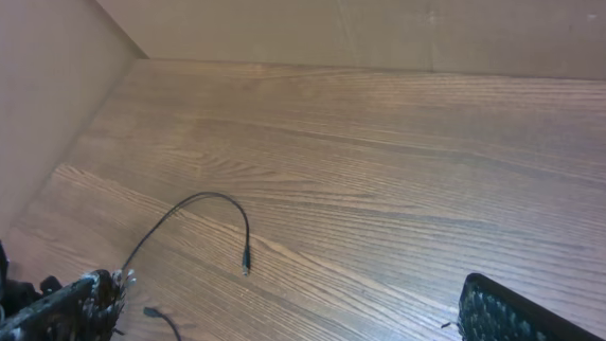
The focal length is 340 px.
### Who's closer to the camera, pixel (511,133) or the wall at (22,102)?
pixel (511,133)

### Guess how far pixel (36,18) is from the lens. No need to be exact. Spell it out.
eighty centimetres

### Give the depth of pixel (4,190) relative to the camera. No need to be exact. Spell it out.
eighty-two centimetres

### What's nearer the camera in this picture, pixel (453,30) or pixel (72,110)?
pixel (453,30)

